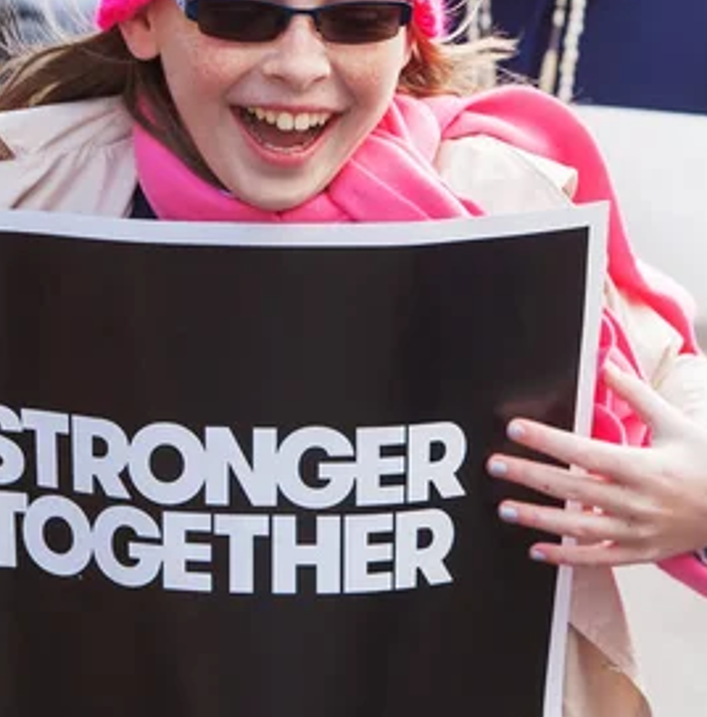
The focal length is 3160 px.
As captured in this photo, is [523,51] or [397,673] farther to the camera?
[523,51]

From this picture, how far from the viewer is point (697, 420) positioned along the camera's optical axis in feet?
8.64

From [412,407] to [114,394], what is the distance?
0.79ft

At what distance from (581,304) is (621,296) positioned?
171 mm

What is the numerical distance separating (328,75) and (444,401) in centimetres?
28

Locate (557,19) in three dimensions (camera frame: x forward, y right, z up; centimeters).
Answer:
(354, 23, 38)

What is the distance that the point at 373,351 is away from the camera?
8.31 ft

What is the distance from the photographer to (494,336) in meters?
2.56

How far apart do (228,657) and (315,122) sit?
0.44 metres

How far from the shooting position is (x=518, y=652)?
2.65 meters

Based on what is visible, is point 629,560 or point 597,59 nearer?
point 629,560

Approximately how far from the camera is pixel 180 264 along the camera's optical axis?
99.4 inches

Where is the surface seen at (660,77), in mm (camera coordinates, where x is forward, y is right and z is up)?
(3540, 345, 315)

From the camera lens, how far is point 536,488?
2.58 meters

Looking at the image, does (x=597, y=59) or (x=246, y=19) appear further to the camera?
(x=597, y=59)

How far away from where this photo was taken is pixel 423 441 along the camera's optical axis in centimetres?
255

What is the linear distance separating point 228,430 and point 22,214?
0.24 metres

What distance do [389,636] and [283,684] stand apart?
0.31ft

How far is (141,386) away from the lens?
2.54 meters

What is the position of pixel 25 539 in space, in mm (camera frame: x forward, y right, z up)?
(2608, -271, -149)

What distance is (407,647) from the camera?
2.60 meters
